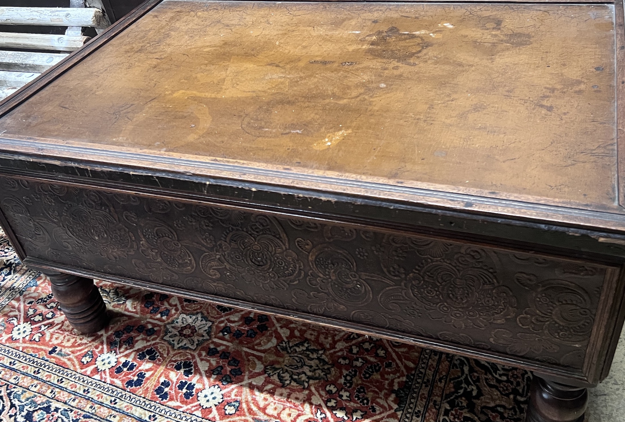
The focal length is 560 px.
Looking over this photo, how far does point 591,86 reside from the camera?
118 centimetres

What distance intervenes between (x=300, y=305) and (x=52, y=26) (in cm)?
221

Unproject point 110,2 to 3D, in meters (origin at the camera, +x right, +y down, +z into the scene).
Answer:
(-0.91, -0.93, 2.53)

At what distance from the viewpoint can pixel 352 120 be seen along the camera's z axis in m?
1.18

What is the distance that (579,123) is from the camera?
1.08 metres

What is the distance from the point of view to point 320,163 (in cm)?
106

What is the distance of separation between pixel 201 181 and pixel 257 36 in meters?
0.67

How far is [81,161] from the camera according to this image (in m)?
1.14

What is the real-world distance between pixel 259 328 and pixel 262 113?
0.67 m

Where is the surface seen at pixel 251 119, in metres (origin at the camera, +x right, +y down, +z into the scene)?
(-0.13, -0.20, 1.22)

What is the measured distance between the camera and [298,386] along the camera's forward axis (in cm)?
144

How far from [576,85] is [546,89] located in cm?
6

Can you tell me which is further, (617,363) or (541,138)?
(617,363)

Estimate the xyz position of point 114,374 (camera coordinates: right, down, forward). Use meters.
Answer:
(-0.54, 0.45, 1.52)

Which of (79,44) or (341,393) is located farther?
(79,44)

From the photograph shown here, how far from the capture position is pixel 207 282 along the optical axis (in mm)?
1301

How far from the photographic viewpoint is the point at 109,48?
1.62m

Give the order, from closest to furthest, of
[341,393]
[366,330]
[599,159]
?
[599,159]
[366,330]
[341,393]

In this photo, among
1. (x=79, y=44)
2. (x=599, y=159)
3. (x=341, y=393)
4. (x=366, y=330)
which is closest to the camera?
(x=599, y=159)

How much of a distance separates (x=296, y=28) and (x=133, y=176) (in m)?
0.72

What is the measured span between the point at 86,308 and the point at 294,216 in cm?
84

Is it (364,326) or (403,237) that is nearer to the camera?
(403,237)

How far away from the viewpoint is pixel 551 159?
1.00m
